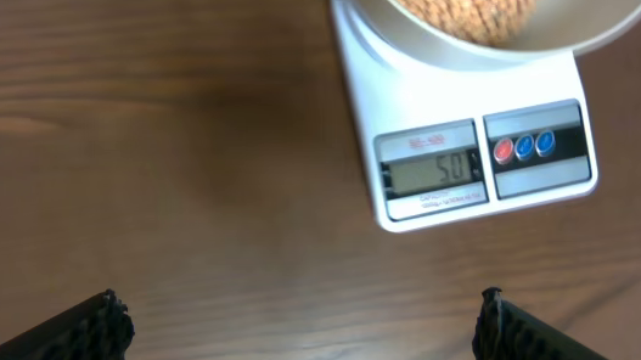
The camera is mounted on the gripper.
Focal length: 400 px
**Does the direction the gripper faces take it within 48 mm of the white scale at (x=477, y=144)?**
no

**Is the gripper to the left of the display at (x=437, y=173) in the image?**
yes

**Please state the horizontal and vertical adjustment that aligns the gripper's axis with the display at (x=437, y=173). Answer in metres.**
You'd move 0.084 m right and 0.033 m down.

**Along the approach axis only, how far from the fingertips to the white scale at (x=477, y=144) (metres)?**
I'd say 0.167 m.

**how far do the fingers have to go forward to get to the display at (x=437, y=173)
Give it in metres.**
Around 0.157 m to go.

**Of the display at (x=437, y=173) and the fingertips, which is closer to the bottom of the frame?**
The fingertips are closer to the bottom edge than the display at (x=437, y=173).

